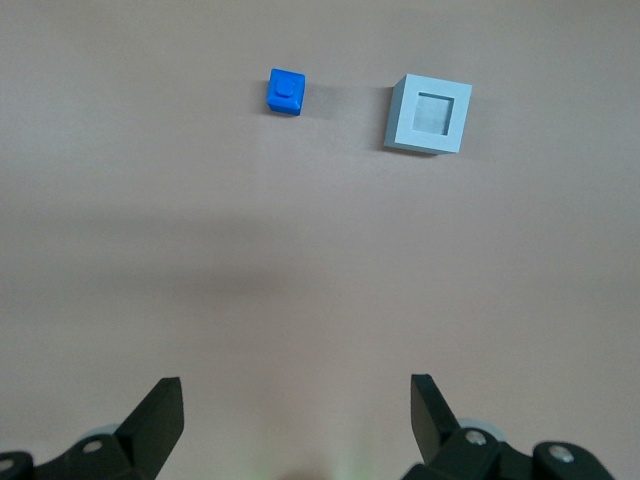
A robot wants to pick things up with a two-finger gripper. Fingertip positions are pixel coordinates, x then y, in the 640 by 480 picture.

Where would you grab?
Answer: [[262, 87], [310, 97]]

